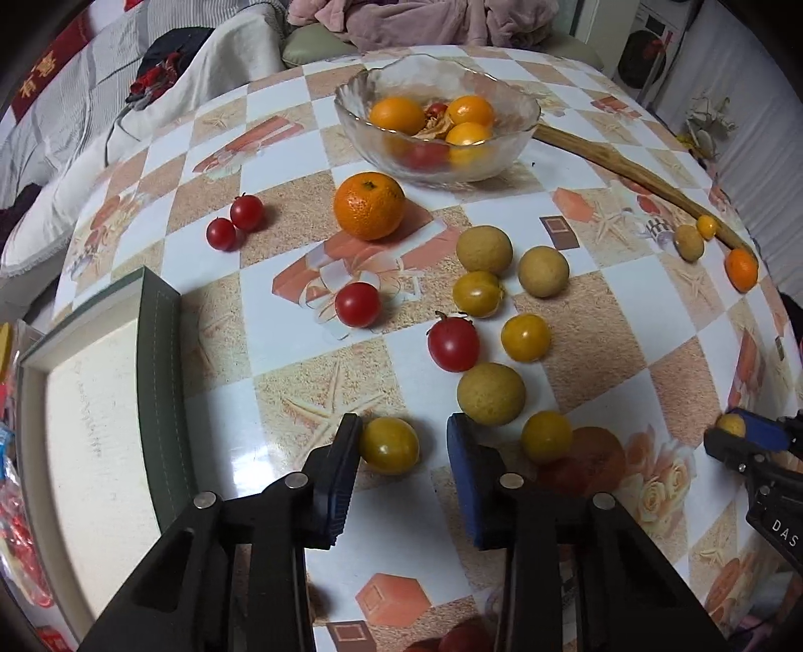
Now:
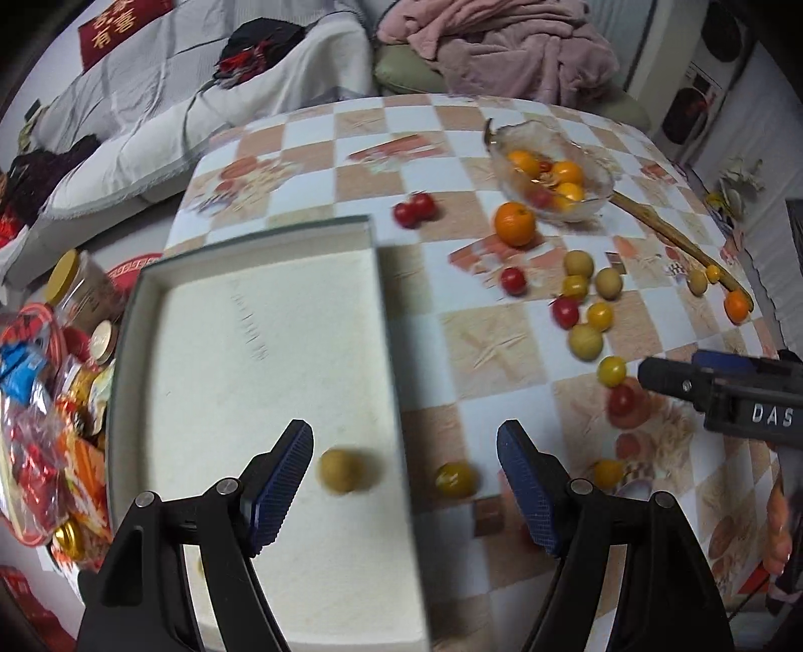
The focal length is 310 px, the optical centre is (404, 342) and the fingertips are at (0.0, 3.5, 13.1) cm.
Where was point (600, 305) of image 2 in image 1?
[526, 317]
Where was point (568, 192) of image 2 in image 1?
[464, 137]
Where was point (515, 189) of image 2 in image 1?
[381, 152]
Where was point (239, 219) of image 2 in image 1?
[94, 278]
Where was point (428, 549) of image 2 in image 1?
out of view
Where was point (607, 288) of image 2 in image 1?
[538, 282]
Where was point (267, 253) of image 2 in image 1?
[91, 328]
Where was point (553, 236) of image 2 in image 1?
[448, 209]
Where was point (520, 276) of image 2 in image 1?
[369, 295]
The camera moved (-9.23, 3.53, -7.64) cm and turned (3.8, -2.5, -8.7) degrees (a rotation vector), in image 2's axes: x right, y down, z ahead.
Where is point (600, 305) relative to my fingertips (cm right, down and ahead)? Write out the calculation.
Match in image 1: (526, 317)
Lens distortion: too large to triangulate
Depth by eye ≈ 20.0 cm
Right of the camera ≈ 14.9 cm
Down from the camera ≈ -2.8 cm
Offset = (right, down, depth) − fingertips = (14.9, -2.8, 20.0) − (0.0, 3.5, 13.1) = (14.9, -6.3, 6.9) cm
Would closing now pinch that exact spot? no
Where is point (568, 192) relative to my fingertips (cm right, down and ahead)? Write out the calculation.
Match in image 1: (464, 137)
Lens distortion: too large to triangulate
Depth by eye ≈ 22.9 cm
Right of the camera ≈ 14.9 cm
Down from the camera ≈ -13.6 cm
Offset = (right, down, depth) − fingertips = (14.9, -13.6, 22.9) − (0.0, 3.5, 13.1) = (14.9, -17.1, 9.8) cm
Would closing now pinch that exact spot? no
